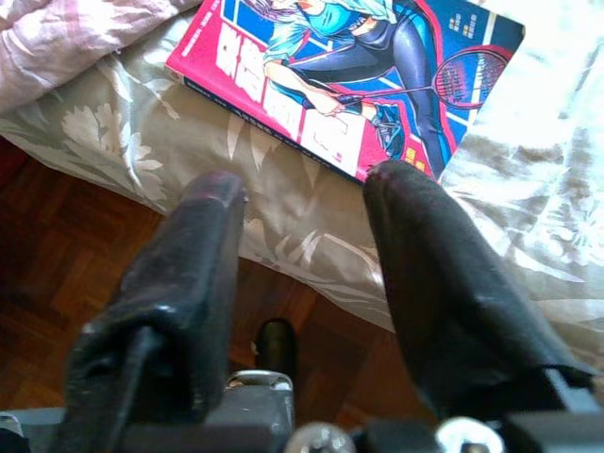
(1) What is the depth value of point (511, 252), in centimeters?
Solution: around 27 centimetres
(2) Give me the range from the camera to point (431, 119). Use centimeters.
Solution: around 26 centimetres
(3) What's the depth of the comic book at (349, 76) in this frame, in centimeters?
Solution: around 27 centimetres
(4) Estimate depth: point (160, 125). Use centimeters.
Solution: around 29 centimetres
